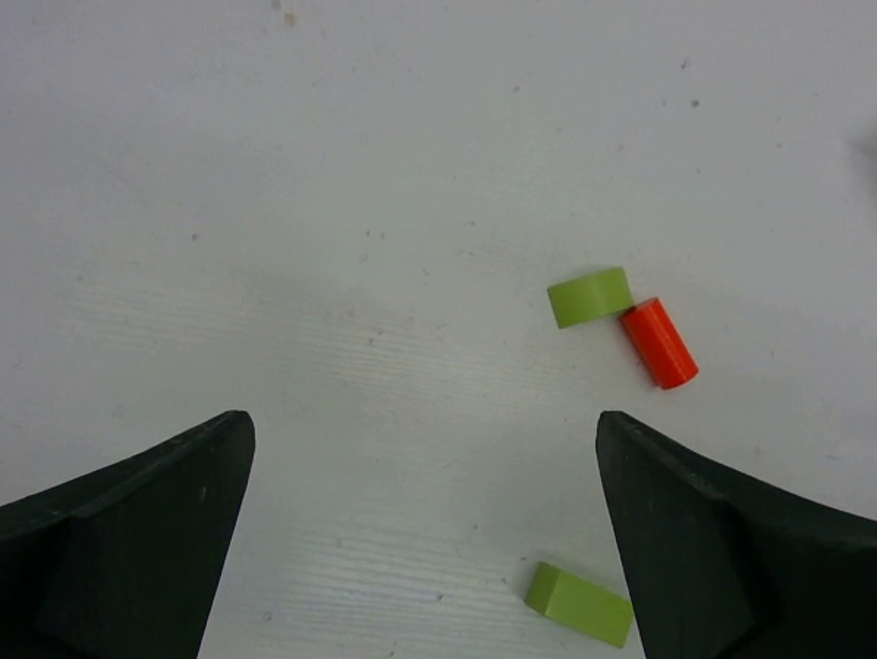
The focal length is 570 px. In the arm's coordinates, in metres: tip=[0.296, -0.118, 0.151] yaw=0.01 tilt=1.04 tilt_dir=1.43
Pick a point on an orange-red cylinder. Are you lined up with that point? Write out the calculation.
Orange-red cylinder: pixel (659, 342)
Spot straight below the gripper: (356, 456)
Offset right in the image ≈ 0.171 m
Offset up in the image ≈ 0.065 m
Image right, in the arm's axes = (cos(yaw), sin(yaw)) = (cos(0.01), sin(0.01)) = (1.000, 0.010)
Image up, in the arm's axes = (-sin(yaw), cos(yaw)) = (-0.010, 1.000)
Move = offset right · image right + offset up · image up = 0.171 · (1.000, 0.010) + 0.065 · (-0.010, 1.000) = (0.170, 0.067) m
New position = tip + move = (0.296, -0.118) + (0.170, 0.067) = (0.466, -0.051) m
Length of the move = √(0.170² + 0.067²) = 0.183 m
Lined up (within 0.02 m)? 0.183 ≥ 0.02, so no
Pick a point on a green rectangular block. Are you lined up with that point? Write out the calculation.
Green rectangular block: pixel (578, 603)
Spot straight below the gripper: (356, 456)
Offset right in the image ≈ 0.114 m
Offset up in the image ≈ -0.075 m
Image right, in the arm's axes = (cos(yaw), sin(yaw)) = (cos(0.01), sin(0.01)) = (1.000, 0.010)
Image up, in the arm's axes = (-sin(yaw), cos(yaw)) = (-0.010, 1.000)
Move = offset right · image right + offset up · image up = 0.114 · (1.000, 0.010) + (-0.075) · (-0.010, 1.000) = (0.115, -0.074) m
New position = tip + move = (0.296, -0.118) + (0.115, -0.074) = (0.411, -0.192) m
Length of the move = √(0.115² + (-0.074)²) = 0.137 m
Lined up (within 0.02 m)? 0.137 ≥ 0.02, so no
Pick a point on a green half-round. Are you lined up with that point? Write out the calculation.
Green half-round: pixel (588, 297)
Spot straight below the gripper: (356, 456)
Offset right in the image ≈ 0.127 m
Offset up in the image ≈ 0.090 m
Image right, in the arm's axes = (cos(yaw), sin(yaw)) = (cos(0.01), sin(0.01)) = (1.000, 0.010)
Image up, in the arm's axes = (-sin(yaw), cos(yaw)) = (-0.010, 1.000)
Move = offset right · image right + offset up · image up = 0.127 · (1.000, 0.010) + 0.090 · (-0.010, 1.000) = (0.126, 0.091) m
New position = tip + move = (0.296, -0.118) + (0.126, 0.091) = (0.422, -0.027) m
Length of the move = √(0.126² + 0.091²) = 0.155 m
Lined up (within 0.02 m)? 0.155 ≥ 0.02, so no
